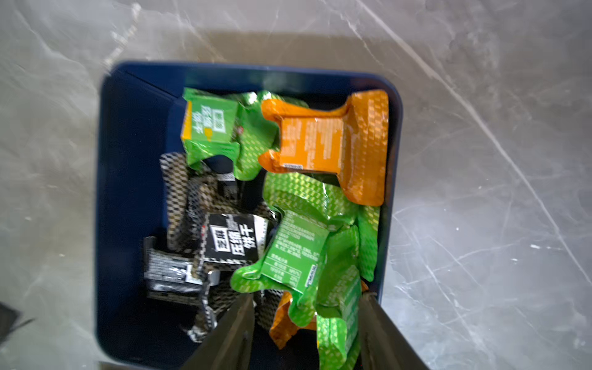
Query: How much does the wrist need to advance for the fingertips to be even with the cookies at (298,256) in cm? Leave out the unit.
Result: 3.9
